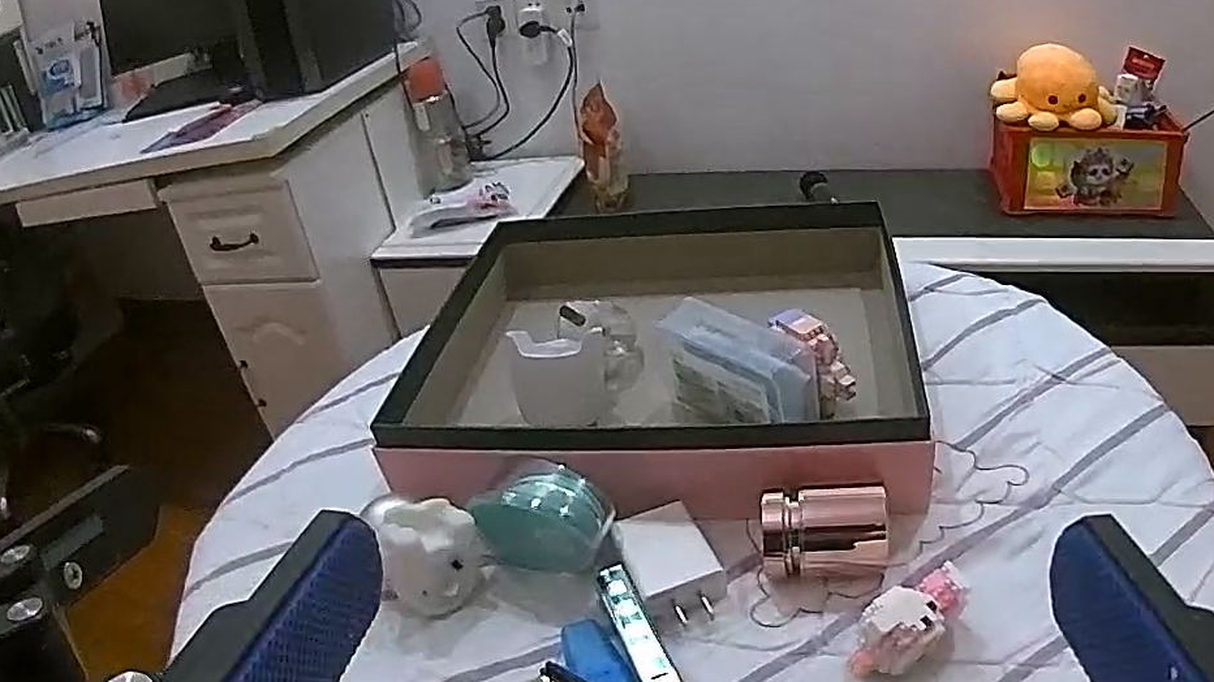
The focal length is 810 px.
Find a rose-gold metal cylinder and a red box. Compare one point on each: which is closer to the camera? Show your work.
Rose-gold metal cylinder: pixel (816, 532), depth ≈ 33.0 cm
Red box: pixel (1127, 175), depth ≈ 120.7 cm
Depths: 33.0 < 120.7
Answer: rose-gold metal cylinder
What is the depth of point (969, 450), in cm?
40.2
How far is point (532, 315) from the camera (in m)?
0.56
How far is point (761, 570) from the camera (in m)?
0.35
